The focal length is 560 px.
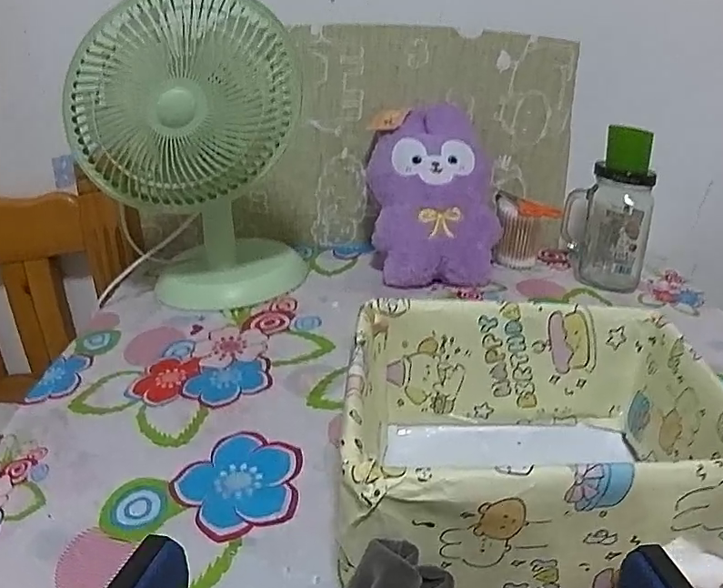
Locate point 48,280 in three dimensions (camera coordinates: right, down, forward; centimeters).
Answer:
(-44.6, -3.4, 71.3)

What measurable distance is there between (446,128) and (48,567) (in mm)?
577

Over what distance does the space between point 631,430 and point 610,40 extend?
52.5 centimetres

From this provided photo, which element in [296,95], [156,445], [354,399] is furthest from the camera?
[296,95]

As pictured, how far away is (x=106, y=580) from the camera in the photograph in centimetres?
25.7

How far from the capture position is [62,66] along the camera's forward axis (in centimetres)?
62.2

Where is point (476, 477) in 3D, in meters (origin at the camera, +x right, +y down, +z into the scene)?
(0.042, 0.066, 0.194)

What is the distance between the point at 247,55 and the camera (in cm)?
44.1

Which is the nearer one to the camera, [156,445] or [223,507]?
[223,507]

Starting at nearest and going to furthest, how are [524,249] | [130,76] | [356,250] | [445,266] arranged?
[130,76], [445,266], [524,249], [356,250]

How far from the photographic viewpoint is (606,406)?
0.346 metres

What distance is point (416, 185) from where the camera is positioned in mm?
592

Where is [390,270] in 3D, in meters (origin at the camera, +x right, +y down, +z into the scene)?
(0.031, -0.025, 0.600)

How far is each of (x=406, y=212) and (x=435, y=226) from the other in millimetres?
35

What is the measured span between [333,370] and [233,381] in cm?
8.2

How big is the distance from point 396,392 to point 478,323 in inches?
2.71

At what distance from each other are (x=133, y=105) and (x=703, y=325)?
601 millimetres

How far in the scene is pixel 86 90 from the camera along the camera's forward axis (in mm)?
432

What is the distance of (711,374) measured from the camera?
10.10 inches

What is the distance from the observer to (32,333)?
2.452 feet

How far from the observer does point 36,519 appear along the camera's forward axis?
0.295 m

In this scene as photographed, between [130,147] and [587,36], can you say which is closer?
[130,147]

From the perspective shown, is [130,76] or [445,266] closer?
[130,76]
